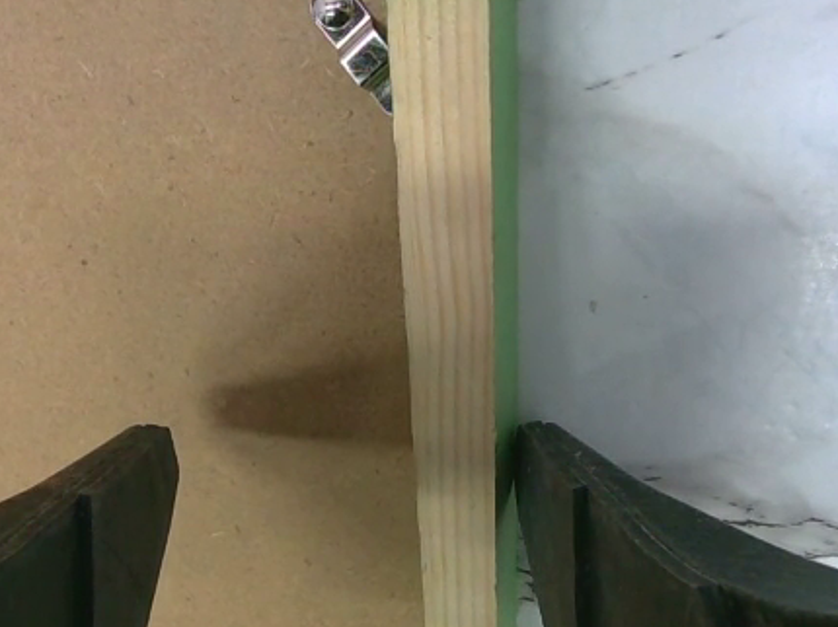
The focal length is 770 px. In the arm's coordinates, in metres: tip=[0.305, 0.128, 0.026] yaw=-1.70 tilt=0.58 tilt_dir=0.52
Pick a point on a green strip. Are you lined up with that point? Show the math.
Green strip: pixel (501, 92)
Going straight down, the gripper lands at: (369, 410)
Error right in the picture ≈ 0.027 m
Error up in the picture ≈ 0.065 m
Picture right, in the arm's axes = (cos(yaw), sin(yaw)) = (cos(-1.70), sin(-1.70)) = (-0.129, -0.992)
Picture up, in the arm's axes = (-sin(yaw), cos(yaw)) = (0.992, -0.129)
Move = error right * picture right + error up * picture up = 0.027 * (-0.129, -0.992) + 0.065 * (0.992, -0.129) = (0.061, -0.035) m
New position = tip + move = (0.305, 0.128) + (0.061, -0.035) = (0.366, 0.093) m
Distance to move = sqrt(0.061^2 + (-0.035)^2) = 0.070 m
Lined up (within 0.02 m)? 0.070 >= 0.02, so no
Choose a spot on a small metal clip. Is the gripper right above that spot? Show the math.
Small metal clip: pixel (342, 16)
Going straight down, the gripper lands at: (369, 410)
Error right in the picture ≈ -0.003 m
Error up in the picture ≈ 0.076 m
Picture right, in the arm's axes = (cos(yaw), sin(yaw)) = (cos(-1.70), sin(-1.70)) = (-0.129, -0.992)
Picture up, in the arm's axes = (-sin(yaw), cos(yaw)) = (0.992, -0.129)
Move = error right * picture right + error up * picture up = -0.003 * (-0.129, -0.992) + 0.076 * (0.992, -0.129) = (0.076, -0.007) m
New position = tip + move = (0.305, 0.128) + (0.076, -0.007) = (0.381, 0.121) m
Distance to move = sqrt(0.076^2 + (-0.007)^2) = 0.076 m
Lined up (within 0.02 m)? 0.076 >= 0.02, so no
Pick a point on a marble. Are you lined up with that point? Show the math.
Marble: pixel (757, 45)
Going straight down, the gripper lands at: (369, 410)
Error right in the picture ≈ 0.062 m
Error up in the picture ≈ 0.072 m
Picture right, in the arm's axes = (cos(yaw), sin(yaw)) = (cos(-1.70), sin(-1.70)) = (-0.129, -0.992)
Picture up, in the arm's axes = (-sin(yaw), cos(yaw)) = (0.992, -0.129)
Move = error right * picture right + error up * picture up = 0.062 * (-0.129, -0.992) + 0.072 * (0.992, -0.129) = (0.063, -0.071) m
New position = tip + move = (0.305, 0.128) + (0.063, -0.071) = (0.368, 0.057) m
Distance to move = sqrt(0.063^2 + (-0.071)^2) = 0.095 m
Lined up (within 0.02 m)? 0.095 >= 0.02, so no
